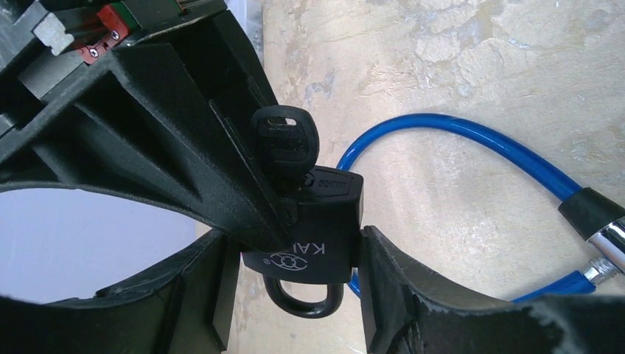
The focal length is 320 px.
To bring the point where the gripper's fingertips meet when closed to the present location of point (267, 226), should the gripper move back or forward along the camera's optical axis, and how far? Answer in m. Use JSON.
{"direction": "back", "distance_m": 0.036}

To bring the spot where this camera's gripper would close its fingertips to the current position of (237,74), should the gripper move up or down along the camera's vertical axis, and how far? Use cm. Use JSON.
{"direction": "up", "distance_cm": 6.7}

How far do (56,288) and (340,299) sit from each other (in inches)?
22.67

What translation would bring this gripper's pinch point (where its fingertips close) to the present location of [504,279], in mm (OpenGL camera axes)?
(132, -43, -62)

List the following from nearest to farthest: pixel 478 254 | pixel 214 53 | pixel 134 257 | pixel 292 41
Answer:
pixel 214 53 < pixel 478 254 < pixel 292 41 < pixel 134 257

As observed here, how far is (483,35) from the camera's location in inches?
9.32

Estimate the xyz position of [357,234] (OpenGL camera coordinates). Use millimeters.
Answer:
(17, -23, -129)

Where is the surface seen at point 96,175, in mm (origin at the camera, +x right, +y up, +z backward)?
(-77, 1, -110)

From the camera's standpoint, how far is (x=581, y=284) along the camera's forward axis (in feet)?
0.554

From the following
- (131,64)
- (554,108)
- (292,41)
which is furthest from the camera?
(292,41)

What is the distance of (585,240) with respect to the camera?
0.167 m

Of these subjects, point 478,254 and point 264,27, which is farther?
point 264,27

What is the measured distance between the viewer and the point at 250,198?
10.6 cm

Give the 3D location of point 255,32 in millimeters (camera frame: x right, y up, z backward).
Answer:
(-99, 234, -510)

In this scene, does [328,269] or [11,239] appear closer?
[328,269]

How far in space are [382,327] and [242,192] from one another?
60 mm

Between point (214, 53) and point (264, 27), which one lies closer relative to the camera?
point (214, 53)

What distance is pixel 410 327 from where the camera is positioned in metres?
0.068

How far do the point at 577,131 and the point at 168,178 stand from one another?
0.223 m

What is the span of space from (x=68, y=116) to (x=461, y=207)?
0.235 meters

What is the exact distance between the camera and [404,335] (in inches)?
2.83

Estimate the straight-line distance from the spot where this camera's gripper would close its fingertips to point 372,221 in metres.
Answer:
0.165

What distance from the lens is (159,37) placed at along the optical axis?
94 millimetres

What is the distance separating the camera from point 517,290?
0.203m

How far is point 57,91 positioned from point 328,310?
14.3cm

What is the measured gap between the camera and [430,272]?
3.52 inches

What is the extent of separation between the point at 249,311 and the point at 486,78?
1.378 ft
